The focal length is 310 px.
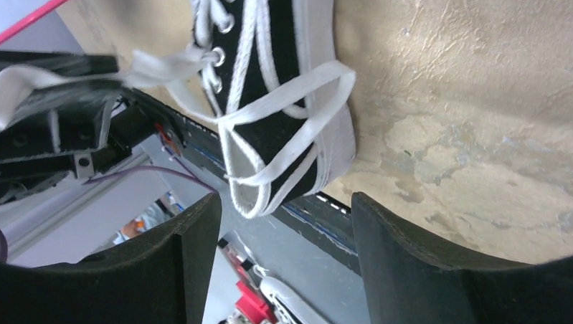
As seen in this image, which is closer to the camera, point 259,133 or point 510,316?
point 510,316

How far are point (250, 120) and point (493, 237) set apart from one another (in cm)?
16.7

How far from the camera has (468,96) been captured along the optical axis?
5.76 inches

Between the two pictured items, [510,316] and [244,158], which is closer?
[510,316]

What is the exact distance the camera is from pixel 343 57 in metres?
0.183

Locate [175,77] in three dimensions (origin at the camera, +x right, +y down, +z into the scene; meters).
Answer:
(-0.053, -0.041, 0.149)

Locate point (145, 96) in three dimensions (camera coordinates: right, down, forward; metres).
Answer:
(-0.239, -0.111, 0.527)

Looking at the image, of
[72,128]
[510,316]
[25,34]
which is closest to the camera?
[510,316]

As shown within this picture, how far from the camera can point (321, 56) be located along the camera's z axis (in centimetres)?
15.8

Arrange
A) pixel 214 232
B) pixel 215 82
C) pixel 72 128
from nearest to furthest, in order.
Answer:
pixel 214 232, pixel 215 82, pixel 72 128

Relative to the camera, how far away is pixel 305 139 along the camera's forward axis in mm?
171

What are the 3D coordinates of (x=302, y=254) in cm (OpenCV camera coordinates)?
(2.5, 14.0, 47.1)

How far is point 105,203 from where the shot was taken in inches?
42.20

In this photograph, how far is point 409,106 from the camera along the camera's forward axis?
17.4 cm

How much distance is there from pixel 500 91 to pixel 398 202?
4.75 inches

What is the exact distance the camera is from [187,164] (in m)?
0.612

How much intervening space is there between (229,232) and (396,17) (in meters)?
0.688

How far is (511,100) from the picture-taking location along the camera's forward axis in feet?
0.440

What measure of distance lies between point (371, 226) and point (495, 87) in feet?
0.282

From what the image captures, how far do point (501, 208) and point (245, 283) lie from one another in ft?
3.275

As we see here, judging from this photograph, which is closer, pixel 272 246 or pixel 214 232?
pixel 214 232

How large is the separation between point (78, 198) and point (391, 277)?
1.156 m

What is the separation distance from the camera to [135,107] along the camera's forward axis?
54.6 centimetres
